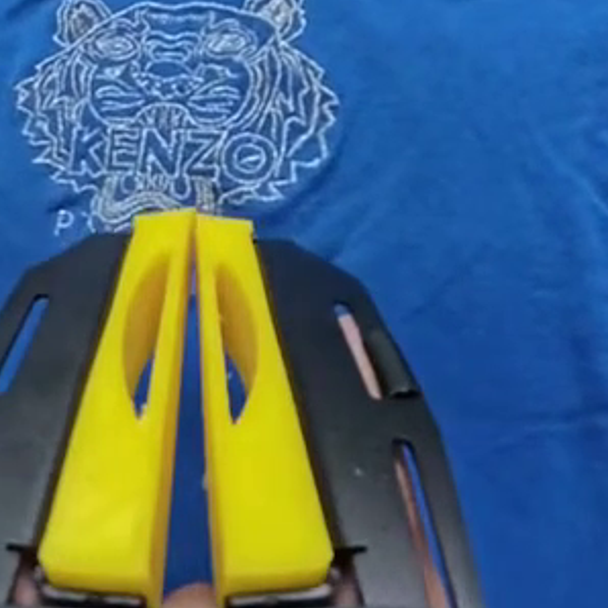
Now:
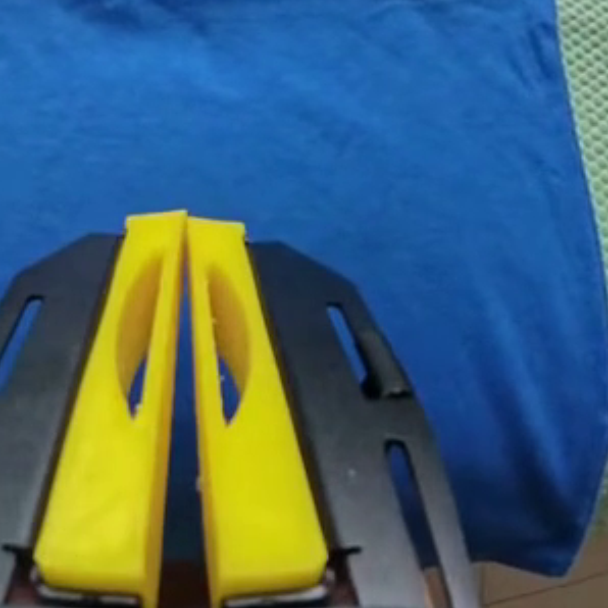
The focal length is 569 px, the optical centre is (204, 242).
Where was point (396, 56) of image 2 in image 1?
[518, 507]
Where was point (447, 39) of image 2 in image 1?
[587, 482]
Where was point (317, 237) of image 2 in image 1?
out of view
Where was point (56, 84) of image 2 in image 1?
hidden
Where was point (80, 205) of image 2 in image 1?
out of view
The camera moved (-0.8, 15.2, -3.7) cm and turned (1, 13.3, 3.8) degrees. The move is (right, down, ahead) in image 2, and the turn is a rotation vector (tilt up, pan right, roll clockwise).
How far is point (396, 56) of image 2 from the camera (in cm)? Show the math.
Same point in image 1: (518, 507)
Lens distortion: too large to triangulate
Depth ≈ 20.7 cm
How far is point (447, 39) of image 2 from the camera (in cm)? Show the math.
Same point in image 1: (587, 482)
Lens distortion: too large to triangulate
Depth ≈ 20.7 cm
